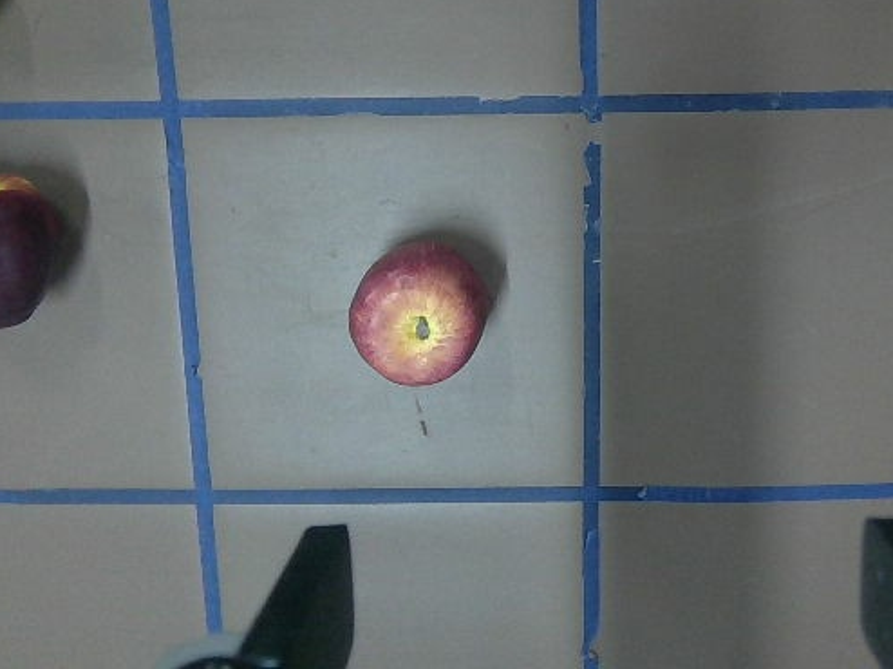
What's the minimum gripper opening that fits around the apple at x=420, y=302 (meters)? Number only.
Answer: 0.074
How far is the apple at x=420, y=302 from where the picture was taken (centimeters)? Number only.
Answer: 43.1
